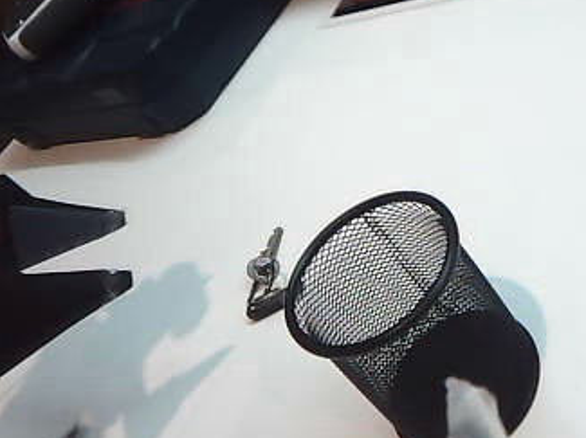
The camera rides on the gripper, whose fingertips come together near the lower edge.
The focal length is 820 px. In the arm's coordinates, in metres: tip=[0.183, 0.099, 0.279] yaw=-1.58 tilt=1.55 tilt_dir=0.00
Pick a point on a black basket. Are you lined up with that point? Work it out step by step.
Black basket: at (390, 301)
Where the gripper would land if lowered straight down: below the image
Gap right in the image ~ -0.096 m
Gap up in the image ~ 0.240 m
Image right, in the arm's axes = (cos(yaw), sin(yaw)) = (cos(-1.58), sin(-1.58)) = (-0.009, -1.000)
Image up, in the arm's axes = (-sin(yaw), cos(yaw)) = (1.000, -0.009)
Move = gap right * image right + gap up * image up = -0.096 * (-0.009, -1.000) + 0.240 * (1.000, -0.009) = (0.241, 0.094) m
New position = tip + move = (0.183, 0.099) + (0.241, 0.094) = (0.424, 0.193) m
Length of the move = sqrt(0.241**2 + 0.094**2) = 0.259 m
Lined up (within 0.02 m)? 0.259 >= 0.02, so no
